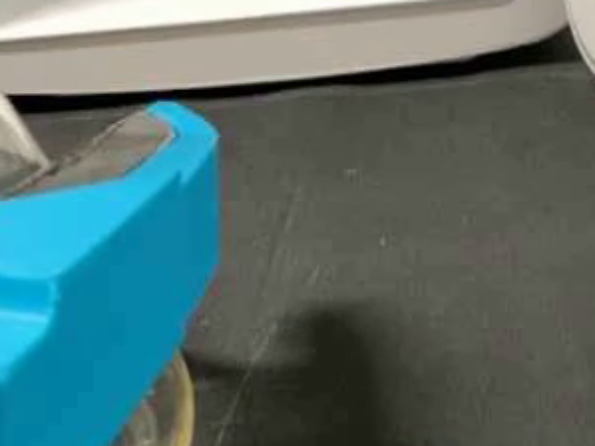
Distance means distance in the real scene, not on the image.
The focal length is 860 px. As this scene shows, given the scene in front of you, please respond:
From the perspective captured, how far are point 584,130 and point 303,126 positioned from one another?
0.098 meters

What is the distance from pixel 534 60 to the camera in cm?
32.2

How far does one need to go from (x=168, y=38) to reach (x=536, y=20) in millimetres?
139

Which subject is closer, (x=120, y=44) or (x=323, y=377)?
(x=323, y=377)

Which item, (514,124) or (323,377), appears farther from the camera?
(514,124)

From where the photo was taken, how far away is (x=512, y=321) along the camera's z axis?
21.5 cm

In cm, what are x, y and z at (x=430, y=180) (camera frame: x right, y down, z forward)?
(4.2, -1.4, 27.3)

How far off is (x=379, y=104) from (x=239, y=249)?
0.089 meters

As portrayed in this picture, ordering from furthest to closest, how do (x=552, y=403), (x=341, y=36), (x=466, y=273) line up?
(x=341, y=36)
(x=466, y=273)
(x=552, y=403)

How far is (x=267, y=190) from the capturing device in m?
0.285

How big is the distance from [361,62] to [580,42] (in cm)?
8.4

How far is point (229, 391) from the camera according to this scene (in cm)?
21.6

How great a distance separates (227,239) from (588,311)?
0.362 ft

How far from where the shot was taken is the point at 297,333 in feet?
0.747

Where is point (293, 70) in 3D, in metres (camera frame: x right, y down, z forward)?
(-0.001, -0.059, 0.341)

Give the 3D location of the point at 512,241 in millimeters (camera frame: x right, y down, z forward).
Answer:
(61, 5, 241)

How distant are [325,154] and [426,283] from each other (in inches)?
3.11

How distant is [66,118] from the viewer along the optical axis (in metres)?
0.352

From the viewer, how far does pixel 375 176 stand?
11.02 inches

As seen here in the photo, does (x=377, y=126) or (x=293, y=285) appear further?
(x=377, y=126)

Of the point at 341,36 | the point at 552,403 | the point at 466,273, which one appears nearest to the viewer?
the point at 552,403

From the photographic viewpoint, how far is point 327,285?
0.791 feet

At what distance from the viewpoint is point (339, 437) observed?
19.7cm
